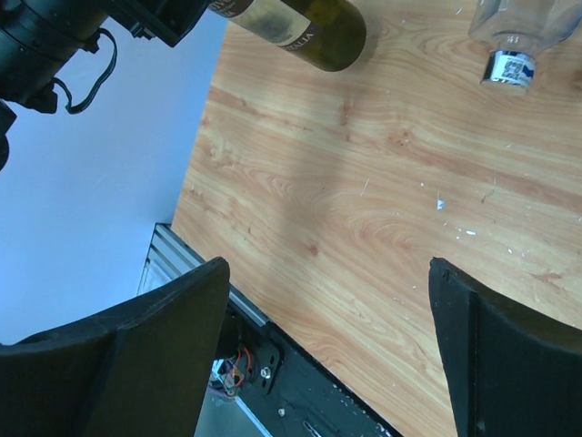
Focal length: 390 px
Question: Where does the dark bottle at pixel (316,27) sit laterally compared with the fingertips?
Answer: 0.9 inches left

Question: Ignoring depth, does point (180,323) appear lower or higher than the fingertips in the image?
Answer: lower

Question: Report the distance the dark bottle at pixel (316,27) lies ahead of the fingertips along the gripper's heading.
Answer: 12.8 inches

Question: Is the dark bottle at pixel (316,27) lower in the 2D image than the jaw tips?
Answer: no

